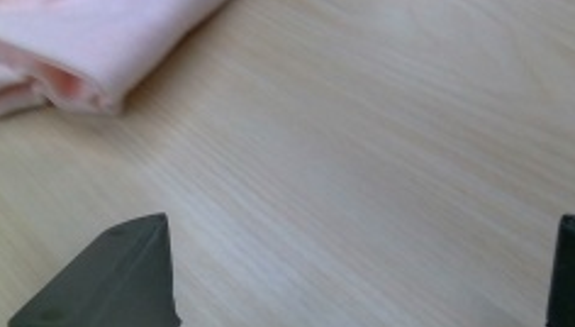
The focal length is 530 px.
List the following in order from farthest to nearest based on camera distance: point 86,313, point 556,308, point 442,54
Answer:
point 442,54 → point 556,308 → point 86,313

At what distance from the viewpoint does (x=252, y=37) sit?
18.6 centimetres

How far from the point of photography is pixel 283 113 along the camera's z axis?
6.41 inches

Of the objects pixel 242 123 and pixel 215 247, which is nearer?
pixel 215 247

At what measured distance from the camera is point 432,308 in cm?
11.9

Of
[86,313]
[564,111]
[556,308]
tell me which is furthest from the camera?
[564,111]

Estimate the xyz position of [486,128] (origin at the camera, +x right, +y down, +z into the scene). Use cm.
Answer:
(5.7, -1.0, 15.0)

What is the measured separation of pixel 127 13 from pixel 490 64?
0.113 metres

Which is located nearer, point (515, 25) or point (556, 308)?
point (556, 308)

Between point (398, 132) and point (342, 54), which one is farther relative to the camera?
point (342, 54)

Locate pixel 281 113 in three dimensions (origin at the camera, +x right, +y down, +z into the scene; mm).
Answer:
(-2, -15, 163)

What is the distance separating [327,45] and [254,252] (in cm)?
8.0

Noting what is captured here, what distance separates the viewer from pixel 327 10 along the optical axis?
191 mm

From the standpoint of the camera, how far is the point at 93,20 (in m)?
0.169

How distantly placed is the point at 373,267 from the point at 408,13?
99 mm

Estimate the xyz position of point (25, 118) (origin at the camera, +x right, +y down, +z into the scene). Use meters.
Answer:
(-0.083, -0.014, 0.176)

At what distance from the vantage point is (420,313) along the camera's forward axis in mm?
119

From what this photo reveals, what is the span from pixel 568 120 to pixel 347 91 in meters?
0.065

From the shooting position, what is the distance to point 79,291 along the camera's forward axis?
69 millimetres

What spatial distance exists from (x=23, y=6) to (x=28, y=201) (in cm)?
7.2

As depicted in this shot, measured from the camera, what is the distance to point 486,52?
0.169 meters

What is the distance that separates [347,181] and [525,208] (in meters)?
0.047

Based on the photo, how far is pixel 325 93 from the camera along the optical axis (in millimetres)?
166
